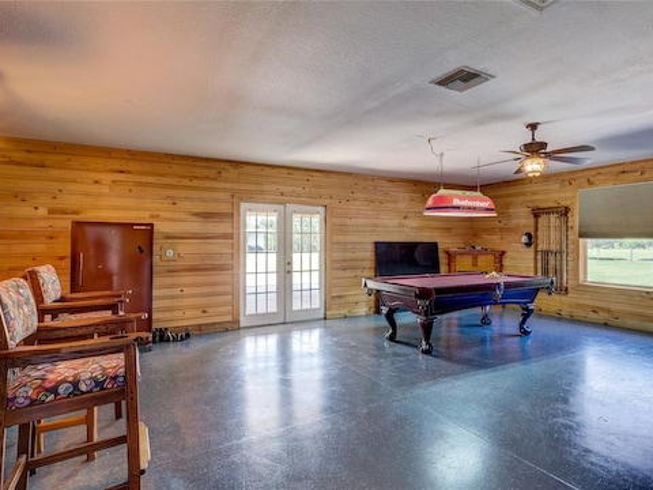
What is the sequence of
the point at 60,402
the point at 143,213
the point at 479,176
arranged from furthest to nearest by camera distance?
the point at 479,176 > the point at 143,213 > the point at 60,402

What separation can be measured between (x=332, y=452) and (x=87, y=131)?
171 inches

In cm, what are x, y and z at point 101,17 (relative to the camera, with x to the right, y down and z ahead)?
(-123, -126, 235)

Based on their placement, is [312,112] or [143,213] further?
[143,213]

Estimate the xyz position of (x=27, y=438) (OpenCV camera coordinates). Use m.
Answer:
(-1.53, 1.00, 2.22)

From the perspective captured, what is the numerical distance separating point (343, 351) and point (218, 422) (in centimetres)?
208

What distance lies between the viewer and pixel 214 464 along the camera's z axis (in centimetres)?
255

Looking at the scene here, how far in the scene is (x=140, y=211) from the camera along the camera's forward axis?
5.75 metres

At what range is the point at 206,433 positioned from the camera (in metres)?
2.96

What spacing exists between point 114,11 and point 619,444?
4.07 m

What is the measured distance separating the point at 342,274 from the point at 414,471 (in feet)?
16.2

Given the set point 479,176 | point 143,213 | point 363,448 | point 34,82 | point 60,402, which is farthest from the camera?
point 479,176

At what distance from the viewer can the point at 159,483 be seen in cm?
237

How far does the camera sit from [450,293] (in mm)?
4685

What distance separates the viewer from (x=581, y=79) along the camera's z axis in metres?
2.93

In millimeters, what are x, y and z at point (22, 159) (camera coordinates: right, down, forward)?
(-3645, -1027, 5203)

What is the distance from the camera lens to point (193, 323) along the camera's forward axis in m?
6.08

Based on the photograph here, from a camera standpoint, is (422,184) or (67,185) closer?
(67,185)

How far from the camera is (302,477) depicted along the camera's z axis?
2.38m

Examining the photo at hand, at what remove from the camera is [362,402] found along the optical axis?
3421 mm

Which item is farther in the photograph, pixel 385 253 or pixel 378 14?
pixel 385 253

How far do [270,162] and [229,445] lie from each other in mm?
4484

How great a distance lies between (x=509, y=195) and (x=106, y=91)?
22.8ft
